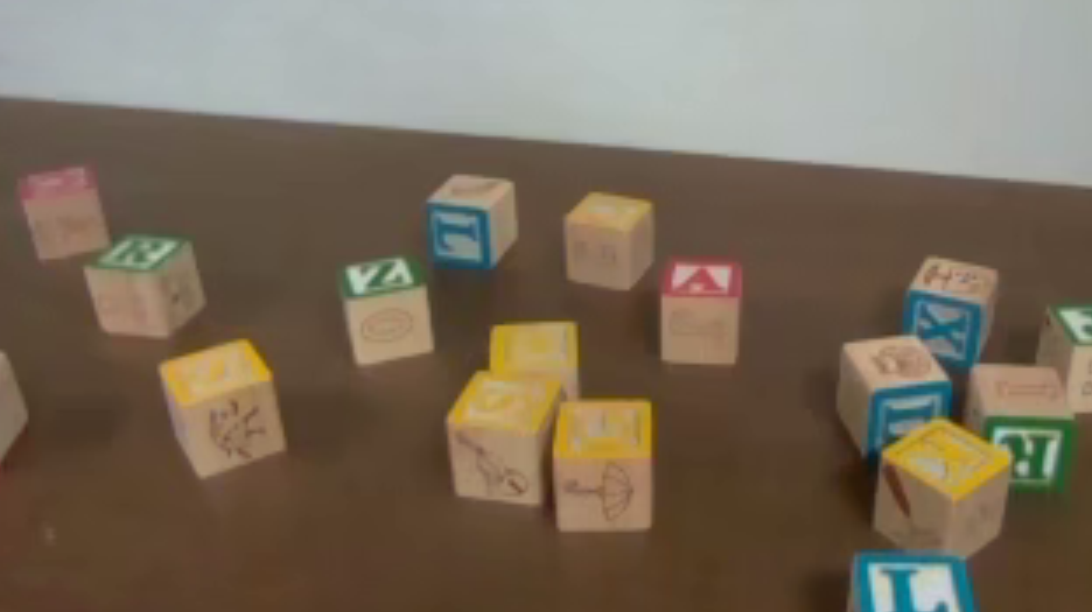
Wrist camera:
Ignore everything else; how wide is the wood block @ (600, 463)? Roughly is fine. 30 millimeters.
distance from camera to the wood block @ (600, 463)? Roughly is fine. 354 millimeters.
